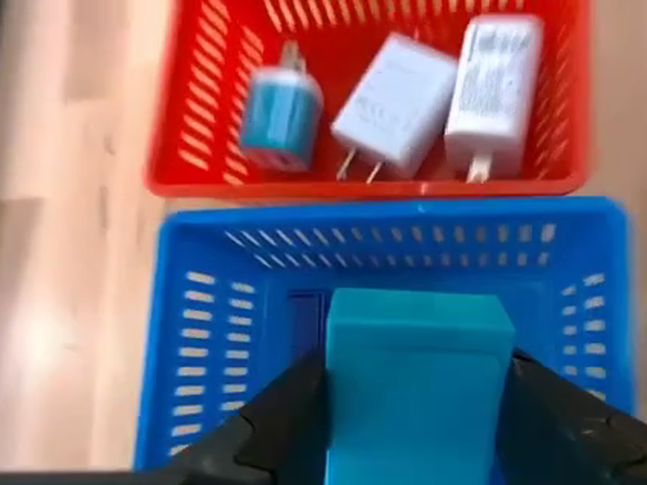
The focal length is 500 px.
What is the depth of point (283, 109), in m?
0.20
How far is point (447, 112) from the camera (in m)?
0.19
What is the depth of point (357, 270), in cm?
20.6
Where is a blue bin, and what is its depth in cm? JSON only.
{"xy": [254, 262], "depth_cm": 21.0}
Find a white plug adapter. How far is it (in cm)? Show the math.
Position in the image: (389, 121)
Edge pixels: (366, 159), (435, 51)
Size in the image = sqrt((435 - 366)^2 + (159 - 51)^2) = 128 px
True size ≈ 5.0 cm
Depth = focal length * true size / size in the image = 500 * 5.0 / 128 = 19.5 cm
